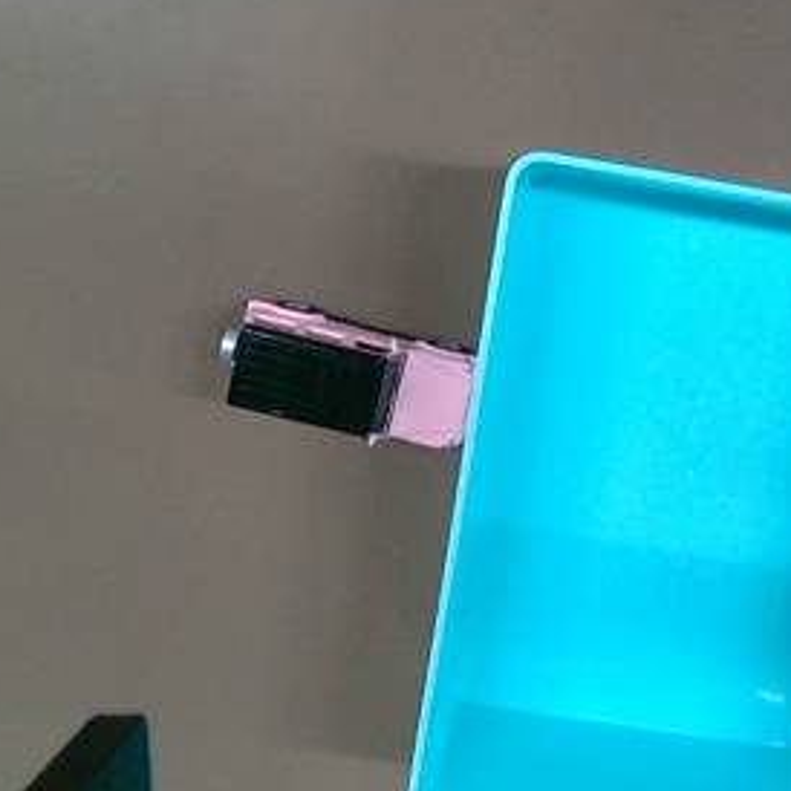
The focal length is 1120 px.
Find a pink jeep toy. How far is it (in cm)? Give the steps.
Position in the image: (318, 368)
Edges: (331, 429), (359, 323)
Size in the image = √((359 − 331)² + (429 − 323)²) = 110 px
Actual size ≈ 5.4 cm
Distance from the camera = focal length × actual size / size in the image = 1120 × 5.4 / 110 = 55.0 cm
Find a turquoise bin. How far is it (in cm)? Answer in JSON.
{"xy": [743, 411], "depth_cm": 60.1}
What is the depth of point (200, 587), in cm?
61.0
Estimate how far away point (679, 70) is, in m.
0.57
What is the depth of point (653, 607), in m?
0.62
